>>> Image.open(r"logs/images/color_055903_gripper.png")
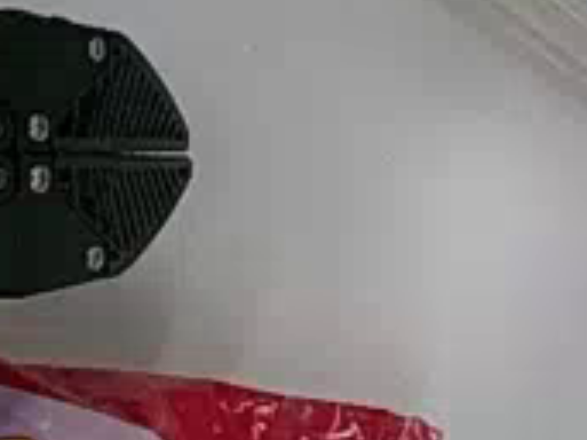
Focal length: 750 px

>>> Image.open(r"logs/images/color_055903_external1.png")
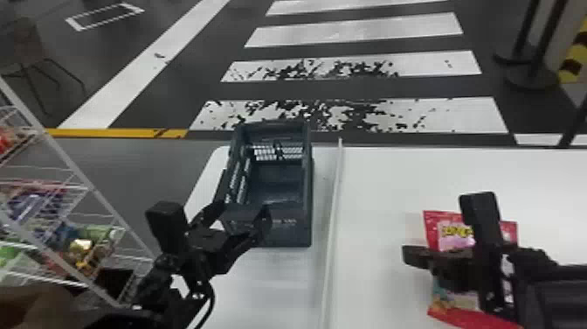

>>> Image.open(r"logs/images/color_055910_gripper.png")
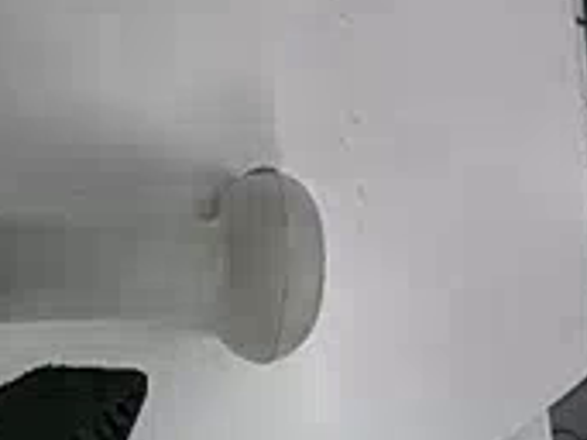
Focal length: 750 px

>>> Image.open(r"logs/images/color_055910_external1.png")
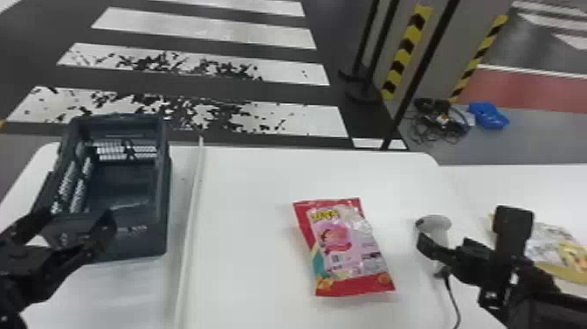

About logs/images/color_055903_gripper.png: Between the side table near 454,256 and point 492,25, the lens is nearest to the side table near 454,256.
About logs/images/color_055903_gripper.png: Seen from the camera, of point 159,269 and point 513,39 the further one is point 513,39.
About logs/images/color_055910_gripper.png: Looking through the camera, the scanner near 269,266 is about 23.8 cm away.
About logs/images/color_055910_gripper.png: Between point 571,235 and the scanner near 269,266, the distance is 31.7 cm.
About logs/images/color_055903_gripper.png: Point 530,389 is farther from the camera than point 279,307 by 4.0 cm.
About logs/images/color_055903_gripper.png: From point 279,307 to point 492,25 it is 17.7 cm.
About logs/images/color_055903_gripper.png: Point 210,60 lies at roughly 26.5 cm from the camera.
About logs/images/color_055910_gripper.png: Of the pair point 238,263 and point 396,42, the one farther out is point 396,42.
